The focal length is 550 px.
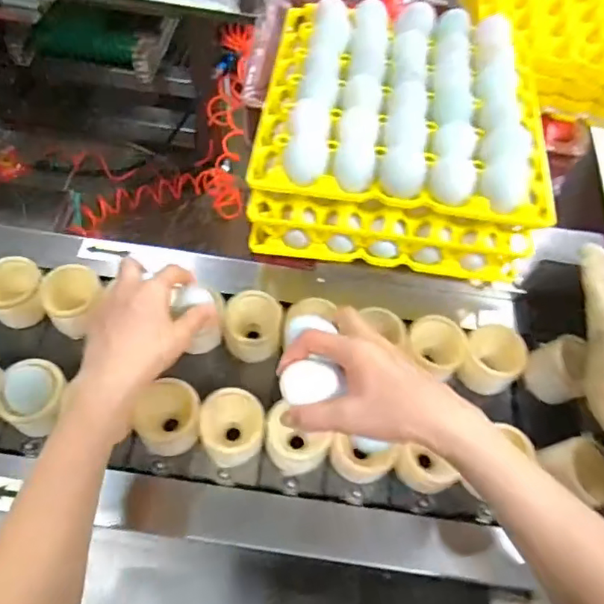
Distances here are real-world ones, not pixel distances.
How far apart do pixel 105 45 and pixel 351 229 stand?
148.7 centimetres

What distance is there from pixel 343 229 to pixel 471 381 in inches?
8.29

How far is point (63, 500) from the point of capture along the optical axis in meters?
0.362

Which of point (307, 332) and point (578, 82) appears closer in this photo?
point (307, 332)

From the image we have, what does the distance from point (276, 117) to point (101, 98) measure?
4.633ft

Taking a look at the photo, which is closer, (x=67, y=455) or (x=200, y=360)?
(x=67, y=455)

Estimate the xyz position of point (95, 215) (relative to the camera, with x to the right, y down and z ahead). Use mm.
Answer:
(-702, -295, 1860)

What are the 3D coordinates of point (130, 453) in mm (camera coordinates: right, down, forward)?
(-165, 146, 527)

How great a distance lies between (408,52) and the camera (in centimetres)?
61.0

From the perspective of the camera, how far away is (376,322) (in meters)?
0.563

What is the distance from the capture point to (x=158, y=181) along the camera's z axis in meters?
1.908

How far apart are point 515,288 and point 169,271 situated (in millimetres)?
405

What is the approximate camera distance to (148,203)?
6.314 ft

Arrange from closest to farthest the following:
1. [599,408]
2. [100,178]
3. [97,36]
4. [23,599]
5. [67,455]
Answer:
[23,599] < [67,455] < [599,408] < [97,36] < [100,178]

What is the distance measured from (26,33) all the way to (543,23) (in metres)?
1.504

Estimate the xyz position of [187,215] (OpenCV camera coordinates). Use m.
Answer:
(-0.411, -0.309, 1.953)

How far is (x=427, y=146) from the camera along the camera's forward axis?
1.796 feet

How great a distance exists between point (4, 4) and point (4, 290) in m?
1.197

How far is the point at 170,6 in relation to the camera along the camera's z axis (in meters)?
1.542

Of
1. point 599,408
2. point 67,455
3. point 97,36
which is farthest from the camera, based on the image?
point 97,36

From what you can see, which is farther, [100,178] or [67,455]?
[100,178]

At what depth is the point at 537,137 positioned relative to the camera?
0.582 metres

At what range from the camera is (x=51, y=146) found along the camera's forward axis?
5.880 ft
